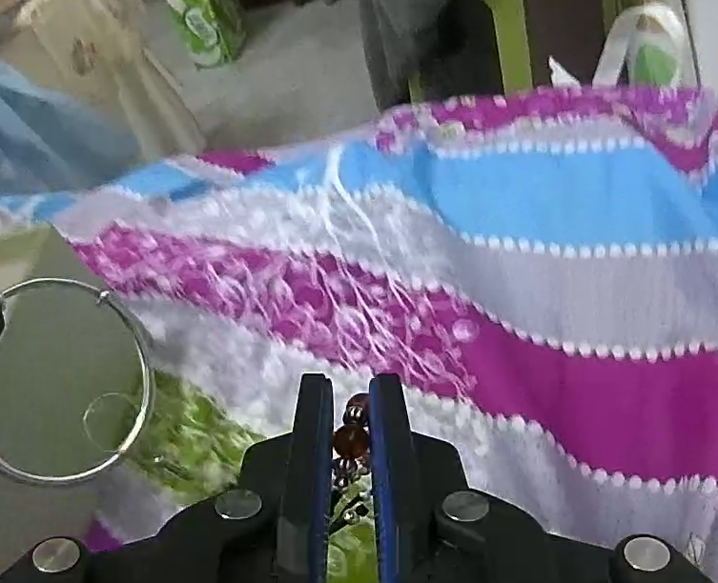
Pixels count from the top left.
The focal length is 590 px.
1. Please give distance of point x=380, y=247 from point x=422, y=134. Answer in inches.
3.8 inches
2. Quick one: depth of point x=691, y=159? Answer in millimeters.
291 millimeters
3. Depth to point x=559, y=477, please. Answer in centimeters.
22.8 centimeters
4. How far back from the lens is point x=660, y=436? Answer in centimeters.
24.1 centimeters
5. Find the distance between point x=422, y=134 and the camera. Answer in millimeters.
386 millimeters
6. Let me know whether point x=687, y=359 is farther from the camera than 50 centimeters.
no
